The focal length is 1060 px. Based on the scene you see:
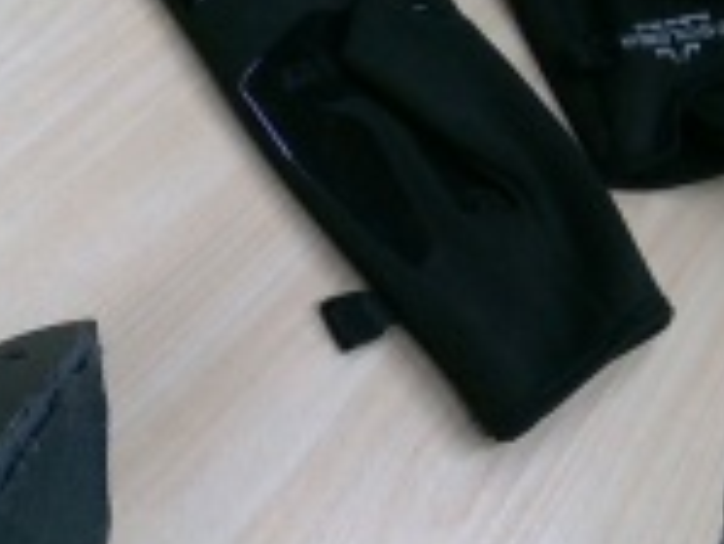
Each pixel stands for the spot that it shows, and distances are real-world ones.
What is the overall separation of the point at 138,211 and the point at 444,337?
79 millimetres

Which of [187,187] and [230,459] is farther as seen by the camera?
[187,187]

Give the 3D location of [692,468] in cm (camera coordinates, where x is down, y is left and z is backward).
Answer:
(5.5, -9.2, -29.5)

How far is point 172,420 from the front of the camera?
0.729 ft

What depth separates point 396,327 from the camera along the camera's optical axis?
264mm

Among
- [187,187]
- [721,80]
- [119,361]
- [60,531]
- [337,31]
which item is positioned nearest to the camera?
[60,531]

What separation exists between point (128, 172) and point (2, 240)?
0.037m

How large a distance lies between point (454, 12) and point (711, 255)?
0.378 ft

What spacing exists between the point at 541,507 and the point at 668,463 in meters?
0.050

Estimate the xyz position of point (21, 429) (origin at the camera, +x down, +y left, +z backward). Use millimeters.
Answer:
(12, 26, -78)

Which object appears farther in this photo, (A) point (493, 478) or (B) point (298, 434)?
(A) point (493, 478)

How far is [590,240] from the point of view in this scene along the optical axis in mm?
293

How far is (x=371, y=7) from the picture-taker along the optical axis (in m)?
0.297

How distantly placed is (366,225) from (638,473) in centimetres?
10.1

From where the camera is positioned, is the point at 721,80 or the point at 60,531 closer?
the point at 60,531

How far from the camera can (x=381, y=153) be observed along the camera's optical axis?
0.276m

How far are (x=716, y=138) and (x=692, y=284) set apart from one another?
2.20 inches

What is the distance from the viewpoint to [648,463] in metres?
0.287

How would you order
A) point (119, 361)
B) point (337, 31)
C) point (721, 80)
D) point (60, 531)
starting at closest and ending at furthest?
point (60, 531), point (119, 361), point (337, 31), point (721, 80)

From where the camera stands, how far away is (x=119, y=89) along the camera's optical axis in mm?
257

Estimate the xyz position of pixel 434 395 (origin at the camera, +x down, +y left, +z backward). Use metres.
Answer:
(0.031, -0.018, -0.261)

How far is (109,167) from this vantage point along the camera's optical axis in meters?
0.244

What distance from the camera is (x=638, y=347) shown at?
309mm
